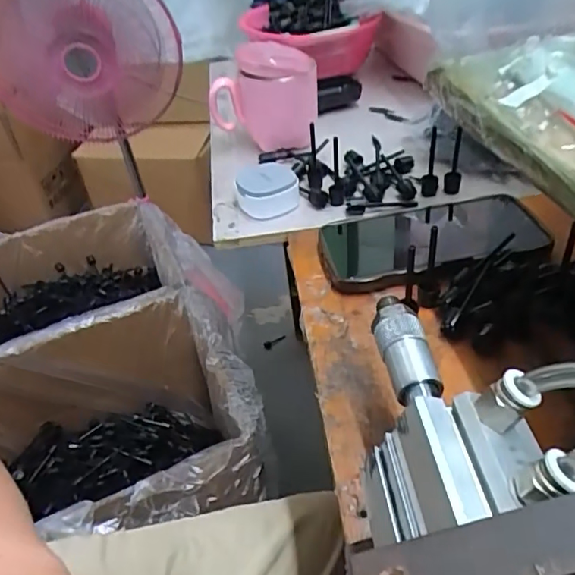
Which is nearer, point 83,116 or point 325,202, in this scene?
point 325,202

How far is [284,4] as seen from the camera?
2.231 ft

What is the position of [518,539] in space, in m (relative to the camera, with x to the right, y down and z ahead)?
(0.064, 0.070, 0.148)

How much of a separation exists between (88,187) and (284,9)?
1.218m

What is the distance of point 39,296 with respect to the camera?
3.375ft

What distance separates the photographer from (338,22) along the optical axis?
0.663 meters

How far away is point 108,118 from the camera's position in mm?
1014

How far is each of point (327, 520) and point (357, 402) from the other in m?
0.174

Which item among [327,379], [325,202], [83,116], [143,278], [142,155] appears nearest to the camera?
[327,379]

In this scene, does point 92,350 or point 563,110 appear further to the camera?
point 92,350

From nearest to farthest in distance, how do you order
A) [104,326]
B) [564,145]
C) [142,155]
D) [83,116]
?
1. [564,145]
2. [104,326]
3. [83,116]
4. [142,155]

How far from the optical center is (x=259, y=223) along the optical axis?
0.471m

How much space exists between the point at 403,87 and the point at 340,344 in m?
0.439

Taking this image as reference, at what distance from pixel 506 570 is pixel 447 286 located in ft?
0.781

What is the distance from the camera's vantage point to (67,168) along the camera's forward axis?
5.660 feet

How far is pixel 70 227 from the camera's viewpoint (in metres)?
1.048

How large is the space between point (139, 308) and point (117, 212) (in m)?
0.311

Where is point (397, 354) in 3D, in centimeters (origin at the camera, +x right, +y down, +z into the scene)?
(5.2, 3.2, 25.1)

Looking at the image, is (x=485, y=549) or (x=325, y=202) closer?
(x=485, y=549)

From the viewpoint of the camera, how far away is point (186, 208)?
1.492m

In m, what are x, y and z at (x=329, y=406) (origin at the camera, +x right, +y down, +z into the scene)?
(0.025, 0.071, 0.315)

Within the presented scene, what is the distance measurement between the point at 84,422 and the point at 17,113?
589 mm

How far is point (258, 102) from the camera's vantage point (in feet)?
1.852
